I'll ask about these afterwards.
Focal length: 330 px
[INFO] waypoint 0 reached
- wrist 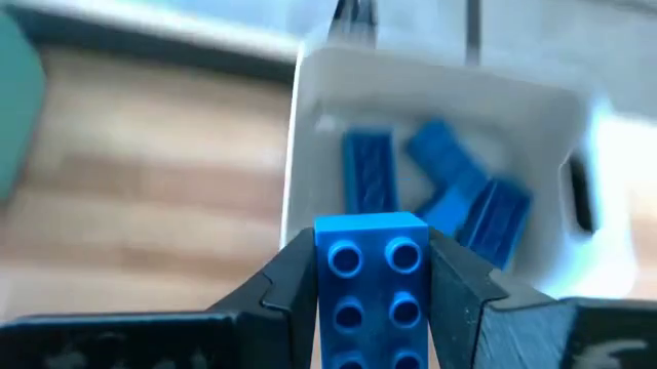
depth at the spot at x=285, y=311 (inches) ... 2.4
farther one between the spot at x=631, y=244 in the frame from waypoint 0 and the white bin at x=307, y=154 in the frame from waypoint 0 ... spot at x=631, y=244 in the frame from waypoint 0
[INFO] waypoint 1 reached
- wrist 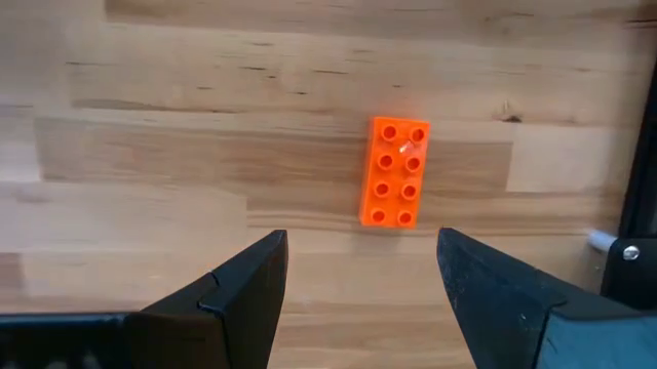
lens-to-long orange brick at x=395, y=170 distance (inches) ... 7.5
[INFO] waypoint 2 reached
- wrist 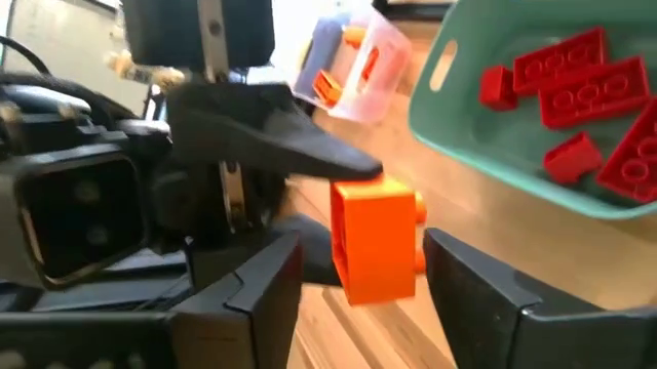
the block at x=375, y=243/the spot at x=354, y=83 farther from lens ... spot at x=354, y=83
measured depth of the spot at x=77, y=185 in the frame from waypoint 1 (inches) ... 7.9
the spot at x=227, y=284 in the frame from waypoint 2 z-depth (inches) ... 2.7
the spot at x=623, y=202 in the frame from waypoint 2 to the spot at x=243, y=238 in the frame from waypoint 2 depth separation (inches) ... 2.7
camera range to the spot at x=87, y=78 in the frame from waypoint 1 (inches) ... 7.4
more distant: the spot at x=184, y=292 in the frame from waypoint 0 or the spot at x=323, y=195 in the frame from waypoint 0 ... spot at x=323, y=195 in the frame from waypoint 0
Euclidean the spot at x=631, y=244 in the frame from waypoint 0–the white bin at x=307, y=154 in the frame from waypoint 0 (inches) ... 11.4
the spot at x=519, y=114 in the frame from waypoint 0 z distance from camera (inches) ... 9.9
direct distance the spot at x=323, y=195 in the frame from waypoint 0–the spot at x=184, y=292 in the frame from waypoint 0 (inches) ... 4.4
